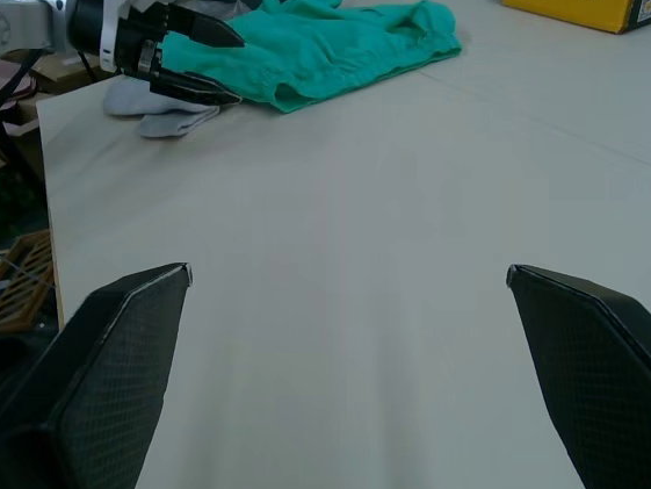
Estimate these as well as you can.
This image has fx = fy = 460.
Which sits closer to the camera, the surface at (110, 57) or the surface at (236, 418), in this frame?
surface at (236, 418)
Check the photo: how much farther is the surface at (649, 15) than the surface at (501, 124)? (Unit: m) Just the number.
0.080
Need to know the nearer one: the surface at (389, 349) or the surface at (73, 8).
surface at (389, 349)
